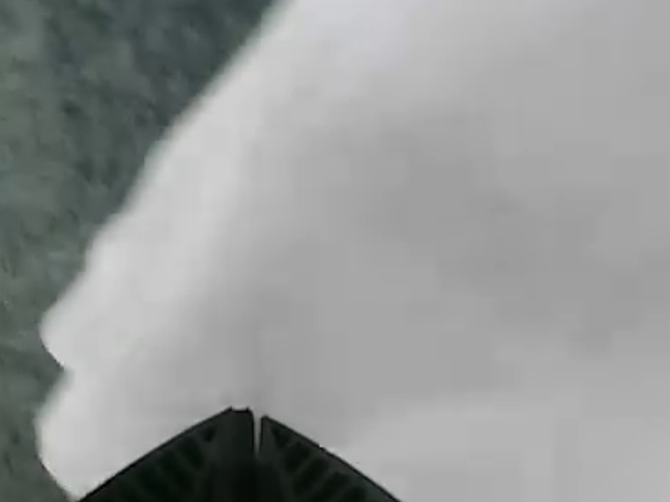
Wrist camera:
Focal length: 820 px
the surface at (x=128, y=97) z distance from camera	0.17 m
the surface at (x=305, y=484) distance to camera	0.11 m
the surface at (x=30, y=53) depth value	0.17 m
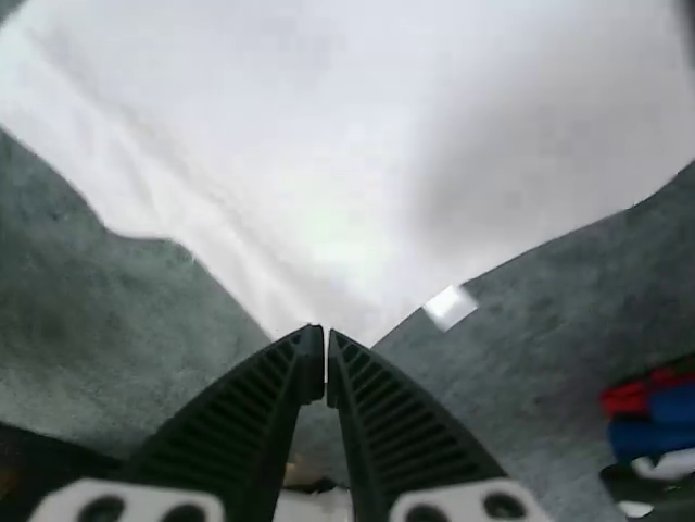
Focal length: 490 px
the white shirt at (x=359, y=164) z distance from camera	0.17 m
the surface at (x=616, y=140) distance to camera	0.16 m
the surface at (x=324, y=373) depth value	0.12 m
